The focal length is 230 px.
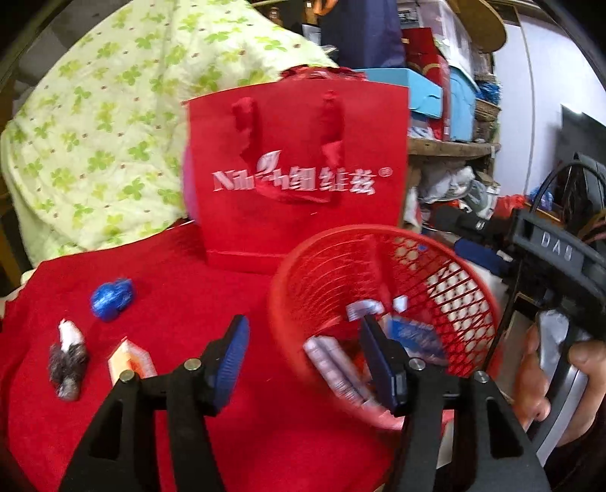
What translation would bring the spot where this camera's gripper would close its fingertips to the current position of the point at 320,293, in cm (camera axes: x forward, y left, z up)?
(16.2, -2.4, -0.7)

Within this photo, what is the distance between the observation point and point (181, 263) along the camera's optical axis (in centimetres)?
47.3

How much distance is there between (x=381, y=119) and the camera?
0.856 ft

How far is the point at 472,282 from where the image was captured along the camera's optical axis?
0.222 meters

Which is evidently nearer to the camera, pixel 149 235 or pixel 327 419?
pixel 327 419

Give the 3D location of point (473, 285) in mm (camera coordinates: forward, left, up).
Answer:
(220, -202, -30)

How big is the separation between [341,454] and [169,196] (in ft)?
3.029

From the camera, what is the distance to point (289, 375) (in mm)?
267

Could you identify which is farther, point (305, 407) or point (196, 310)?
point (196, 310)

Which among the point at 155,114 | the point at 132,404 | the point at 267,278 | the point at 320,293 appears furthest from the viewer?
the point at 155,114

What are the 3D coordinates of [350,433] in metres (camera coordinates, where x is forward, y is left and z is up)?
(0.201, -0.053, -0.191)

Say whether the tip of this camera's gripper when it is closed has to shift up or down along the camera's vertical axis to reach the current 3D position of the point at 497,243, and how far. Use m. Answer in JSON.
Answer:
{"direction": "up", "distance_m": 0.045}

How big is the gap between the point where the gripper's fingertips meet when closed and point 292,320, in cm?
9.6

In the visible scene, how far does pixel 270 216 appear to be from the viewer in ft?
1.226

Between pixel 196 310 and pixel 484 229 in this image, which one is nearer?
pixel 484 229

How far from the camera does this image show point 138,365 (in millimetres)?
219

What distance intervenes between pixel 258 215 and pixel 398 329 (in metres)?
0.276

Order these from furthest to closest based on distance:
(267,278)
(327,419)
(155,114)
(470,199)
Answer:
(470,199) > (155,114) > (267,278) > (327,419)

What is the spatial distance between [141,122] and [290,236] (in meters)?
0.866

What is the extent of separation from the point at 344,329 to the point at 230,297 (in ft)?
0.660

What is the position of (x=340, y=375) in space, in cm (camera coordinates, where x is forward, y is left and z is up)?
(22.6, -4.1, -12.3)

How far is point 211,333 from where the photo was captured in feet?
1.057

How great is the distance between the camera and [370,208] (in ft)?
1.107

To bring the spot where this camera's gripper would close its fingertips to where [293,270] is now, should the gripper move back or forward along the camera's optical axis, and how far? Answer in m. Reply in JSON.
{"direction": "forward", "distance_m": 0.095}

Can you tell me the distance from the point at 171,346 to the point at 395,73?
72.6cm

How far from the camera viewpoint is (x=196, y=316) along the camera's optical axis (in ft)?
1.143

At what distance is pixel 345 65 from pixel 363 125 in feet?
1.425
